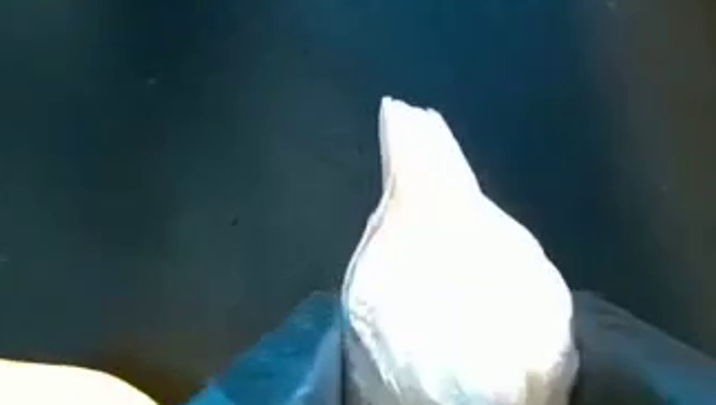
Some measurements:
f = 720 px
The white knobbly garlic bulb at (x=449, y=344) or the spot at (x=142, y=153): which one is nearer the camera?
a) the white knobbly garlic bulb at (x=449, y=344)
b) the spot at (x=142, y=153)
a
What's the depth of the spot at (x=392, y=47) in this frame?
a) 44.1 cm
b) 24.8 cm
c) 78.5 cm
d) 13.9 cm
d
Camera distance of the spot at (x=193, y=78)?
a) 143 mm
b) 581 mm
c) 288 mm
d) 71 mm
a
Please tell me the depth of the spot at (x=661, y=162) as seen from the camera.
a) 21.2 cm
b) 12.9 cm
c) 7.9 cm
b
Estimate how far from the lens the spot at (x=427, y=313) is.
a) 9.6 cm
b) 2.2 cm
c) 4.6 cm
a
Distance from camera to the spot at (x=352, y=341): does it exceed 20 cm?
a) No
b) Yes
a
